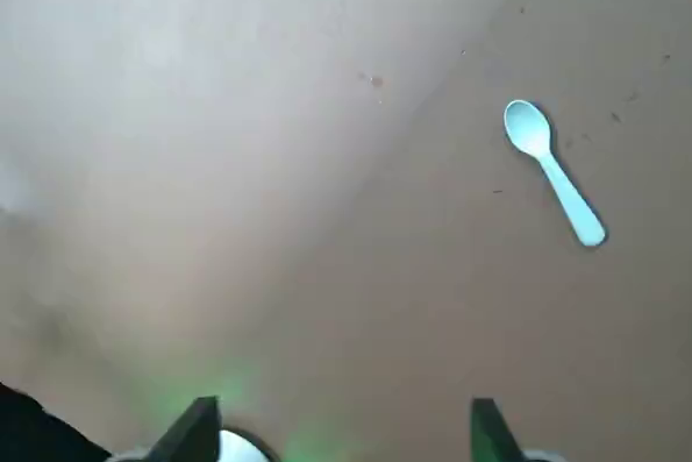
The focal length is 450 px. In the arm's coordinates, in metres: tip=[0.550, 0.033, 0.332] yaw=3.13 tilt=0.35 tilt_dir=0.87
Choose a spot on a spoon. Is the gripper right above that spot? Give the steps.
Spoon: pixel (528, 128)
Where the gripper would land: (441, 181)
Error right in the picture ~ 0.077 m
Error up in the picture ~ 0.054 m
Picture right, in the arm's axes = (cos(yaw), sin(yaw)) = (cos(3.13), sin(3.13)) = (-1.000, 0.012)
Picture up, in the arm's axes = (-sin(yaw), cos(yaw)) = (-0.012, -1.000)
Move = error right * picture right + error up * picture up = 0.077 * (-1.000, 0.012) + 0.054 * (-0.012, -1.000) = (-0.078, -0.053) m
Target = tip + move = (0.550, 0.033) + (-0.078, -0.053) = (0.472, -0.020) m
Distance to move = sqrt((-0.078)**2 + (-0.053)**2) = 0.094 m
Lined up (within 0.02 m)? 0.094 >= 0.02, so no
